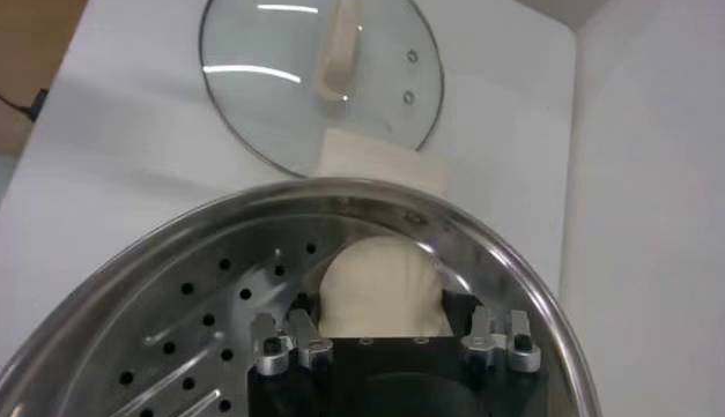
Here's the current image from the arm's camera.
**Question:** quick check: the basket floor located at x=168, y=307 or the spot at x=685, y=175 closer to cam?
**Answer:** The basket floor located at x=168, y=307 is closer to the camera.

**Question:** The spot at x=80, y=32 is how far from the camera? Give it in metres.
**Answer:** The spot at x=80, y=32 sits about 0.377 m away.

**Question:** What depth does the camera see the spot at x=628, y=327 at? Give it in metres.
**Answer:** 0.395 m or so.

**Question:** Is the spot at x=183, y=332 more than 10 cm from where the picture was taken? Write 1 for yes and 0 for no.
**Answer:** 1

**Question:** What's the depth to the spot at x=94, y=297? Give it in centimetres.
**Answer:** 20.7 cm from the camera.

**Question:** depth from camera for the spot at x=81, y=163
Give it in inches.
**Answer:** 14.0 in, roughly.

